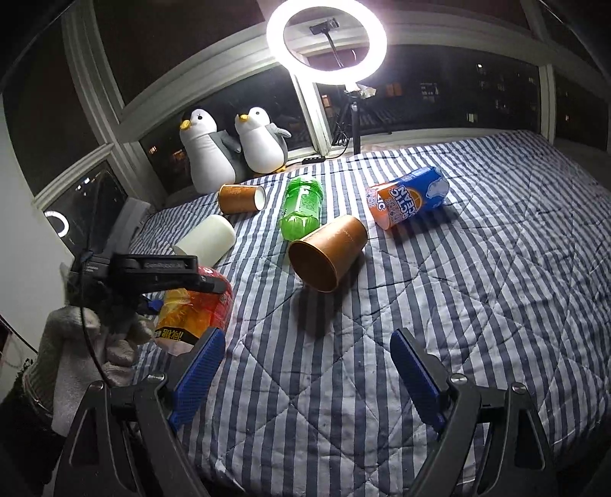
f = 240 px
If a person described the brown cup located at (327, 247) as being to the left of the white cup located at (210, 239) here, did they make an error? -> yes
If a tool must reach the brown cup located at (327, 247) from the side facing the white cup located at (210, 239), is that right or left, from the camera's view? -> left
If the camera's far clipping plane were pulled steadily inward, which of the brown cup located at (327, 247) or the white cup located at (210, 239) would get clipped first? -> the white cup
